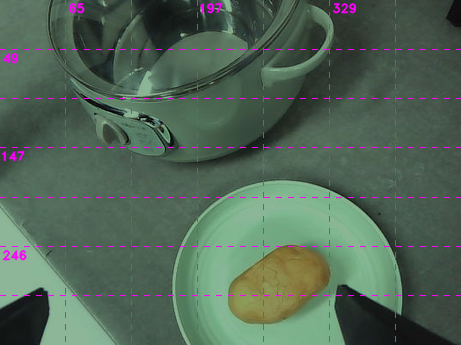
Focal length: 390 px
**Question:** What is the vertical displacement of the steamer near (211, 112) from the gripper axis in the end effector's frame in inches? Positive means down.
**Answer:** -1.0

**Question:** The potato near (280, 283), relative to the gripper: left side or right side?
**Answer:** right

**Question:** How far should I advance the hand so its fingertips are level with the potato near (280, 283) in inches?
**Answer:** 6.9

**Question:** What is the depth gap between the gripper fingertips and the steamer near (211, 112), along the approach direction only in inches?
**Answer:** 9.6

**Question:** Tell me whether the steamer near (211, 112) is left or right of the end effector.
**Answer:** right

